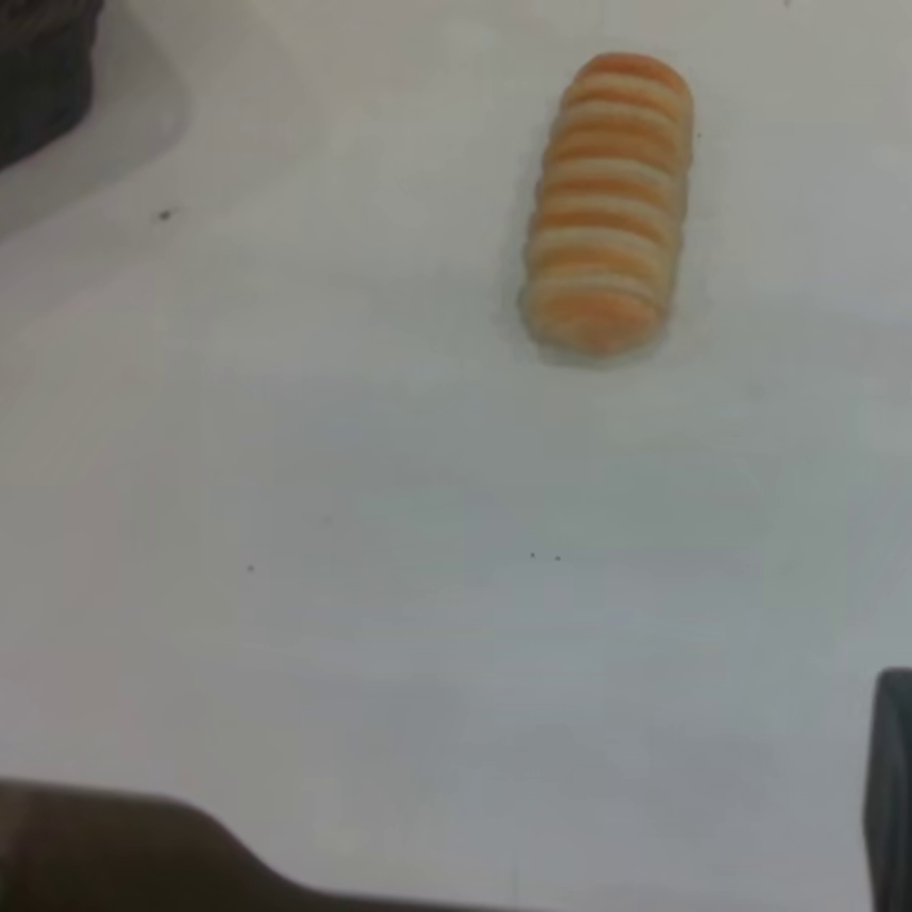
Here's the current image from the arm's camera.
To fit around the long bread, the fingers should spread 63 millimetres.
